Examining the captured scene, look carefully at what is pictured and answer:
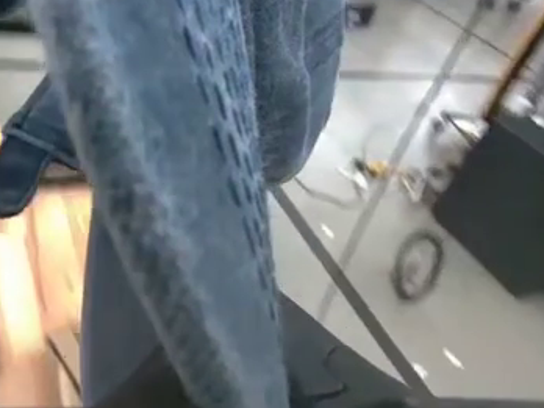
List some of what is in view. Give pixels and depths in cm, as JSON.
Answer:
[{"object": "cloth", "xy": [189, 168], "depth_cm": 6.5}]

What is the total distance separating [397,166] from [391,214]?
0.532m

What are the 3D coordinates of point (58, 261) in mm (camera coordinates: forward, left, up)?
(705, 315, -86)

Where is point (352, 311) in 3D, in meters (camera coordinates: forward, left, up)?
(2.094, -0.312, -0.434)

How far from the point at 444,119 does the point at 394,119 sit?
1.194ft

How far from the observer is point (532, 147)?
2.439 meters

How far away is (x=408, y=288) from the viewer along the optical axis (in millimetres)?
2269

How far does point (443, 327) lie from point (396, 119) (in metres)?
1.864

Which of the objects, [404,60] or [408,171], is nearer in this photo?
[408,171]

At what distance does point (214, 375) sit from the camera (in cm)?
6.3

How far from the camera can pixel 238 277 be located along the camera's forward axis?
6.9 cm

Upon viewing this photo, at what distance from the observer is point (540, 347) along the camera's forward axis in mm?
2285

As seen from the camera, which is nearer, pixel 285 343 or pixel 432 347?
pixel 285 343

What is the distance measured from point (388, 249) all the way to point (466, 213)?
49.0cm

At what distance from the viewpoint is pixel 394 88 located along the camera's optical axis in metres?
4.115

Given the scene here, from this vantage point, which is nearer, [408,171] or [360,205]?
[360,205]

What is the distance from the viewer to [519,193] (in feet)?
8.147

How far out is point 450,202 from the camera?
2.765 m
